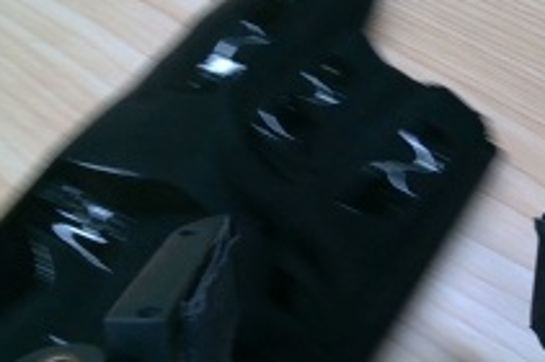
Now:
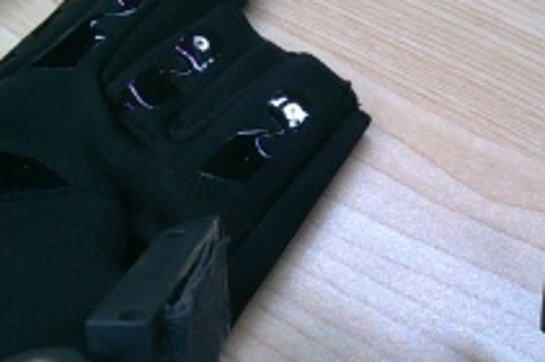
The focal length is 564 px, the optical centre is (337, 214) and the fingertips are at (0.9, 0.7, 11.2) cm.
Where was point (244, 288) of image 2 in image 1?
[378, 321]
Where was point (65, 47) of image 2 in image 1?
[198, 70]
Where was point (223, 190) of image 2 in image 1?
[359, 222]
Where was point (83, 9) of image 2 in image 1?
[214, 31]
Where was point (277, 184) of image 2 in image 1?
[410, 218]
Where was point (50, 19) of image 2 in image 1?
[178, 39]
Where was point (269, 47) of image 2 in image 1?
[397, 76]
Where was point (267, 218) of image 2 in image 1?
[402, 252]
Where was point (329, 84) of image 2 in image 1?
[458, 115]
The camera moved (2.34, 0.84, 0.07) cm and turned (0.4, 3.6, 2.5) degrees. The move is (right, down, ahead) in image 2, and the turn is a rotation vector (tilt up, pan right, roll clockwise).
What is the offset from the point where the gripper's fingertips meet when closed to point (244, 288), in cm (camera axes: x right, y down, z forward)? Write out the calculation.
In image 1: (378, 321)
Lens distortion: small
Without the rotation = (378, 321) rotated by (-0.4, -3.6, -2.5) degrees = (347, 324)
Shift in x = 347 − 244 = 103 px
Pixels from centre = 347 − 337 = 10 px
Depth = (focal length × move right − pixels from centre × move ahead) ÷ shift = (564 × 2.34 − 10 × 0.07) ÷ 103 = (1319.76 − 0.7) ÷ 103 = 1319.06 ÷ 103 = 12.8 cm
Right of the camera = (x − centre x) × depth ÷ focal length = (244 − 337) × 12.8 ÷ 564 = -2.1 cm
Down from the camera = (y − centre y) × depth ÷ focal length = (288 − 214) × 12.8 ÷ 564 = 1.7 cm
From the fingertips = (right, down, depth) − fingertips = (-2.1, 1.7, 12.8) − (0.9, 0.7, 11.2) = (-3.0, 1.0, 1.6) cm
Between the fingers? maybe
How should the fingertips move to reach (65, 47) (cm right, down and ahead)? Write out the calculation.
In image 1: (198, 70)
Lens distortion: small
Without the rotation = (198, 70) rotated by (-0.4, -3.6, -2.5) degrees = (154, 79)
Shift in x = 154 − 65 = 89 px
Pixels from centre = 154 − 337 = -183 px
Depth = (focal length × move right − pixels from centre × move ahead) ÷ shift = (564 × 2.34 − (-183) × 0.07) ÷ 89 = (1319.76 − (-12.81)) ÷ 89 = 1332.57 ÷ 89 = 15.0 cm
Right of the camera = (x − centre x) × depth ÷ focal length = (65 − 337) × 15.0 ÷ 564 = -7.2 cm
Down from the camera = (y − centre y) × depth ÷ focal length = (47 − 214) × 15.0 ÷ 564 = -4.4 cm
From the fingertips = (right, down, depth) − fingertips = (-7.2, -4.4, 15.0) − (0.9, 0.7, 11.2) = (-8.1, -5.1, 3.8) cm
Between the fingers? no
